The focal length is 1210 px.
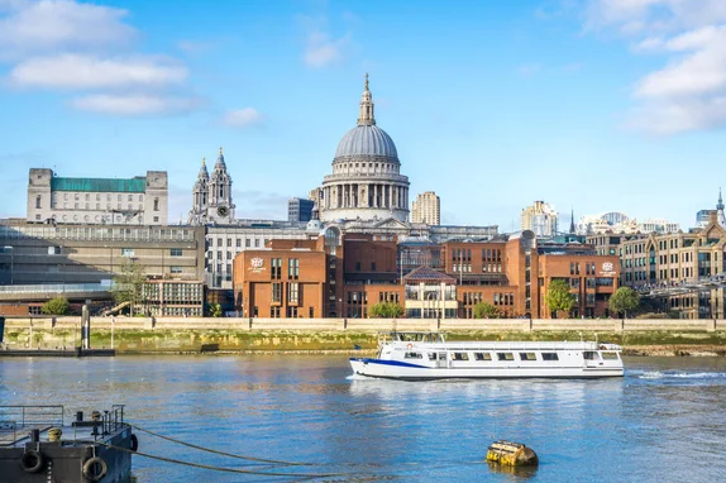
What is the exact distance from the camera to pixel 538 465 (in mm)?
48049

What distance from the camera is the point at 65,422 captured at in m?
53.6

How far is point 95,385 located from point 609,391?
110ft

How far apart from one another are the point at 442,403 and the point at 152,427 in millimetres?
19124

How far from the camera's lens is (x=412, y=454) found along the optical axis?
166ft

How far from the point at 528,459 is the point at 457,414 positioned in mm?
16772

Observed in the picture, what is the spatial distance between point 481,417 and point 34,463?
28867 mm

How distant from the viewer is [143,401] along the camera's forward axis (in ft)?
226

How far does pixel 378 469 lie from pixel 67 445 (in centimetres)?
1258

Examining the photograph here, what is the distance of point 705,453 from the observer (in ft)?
168

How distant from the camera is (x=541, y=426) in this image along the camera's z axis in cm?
5973

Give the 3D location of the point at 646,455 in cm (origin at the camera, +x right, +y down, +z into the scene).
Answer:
(1194, 902, 5090)

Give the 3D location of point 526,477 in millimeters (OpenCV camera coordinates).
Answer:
(6205, 8937, 45865)

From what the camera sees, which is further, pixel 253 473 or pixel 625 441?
pixel 625 441

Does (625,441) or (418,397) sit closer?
(625,441)

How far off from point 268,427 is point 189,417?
557 cm

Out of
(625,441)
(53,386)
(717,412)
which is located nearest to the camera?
(625,441)

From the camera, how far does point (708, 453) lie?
51321 mm

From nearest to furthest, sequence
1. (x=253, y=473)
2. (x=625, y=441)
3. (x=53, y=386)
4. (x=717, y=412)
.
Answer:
1. (x=253, y=473)
2. (x=625, y=441)
3. (x=717, y=412)
4. (x=53, y=386)

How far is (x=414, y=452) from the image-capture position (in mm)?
51199

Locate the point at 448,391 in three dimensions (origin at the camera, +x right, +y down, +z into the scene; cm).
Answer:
(550, 966, 7809)

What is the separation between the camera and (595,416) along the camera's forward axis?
6430 cm
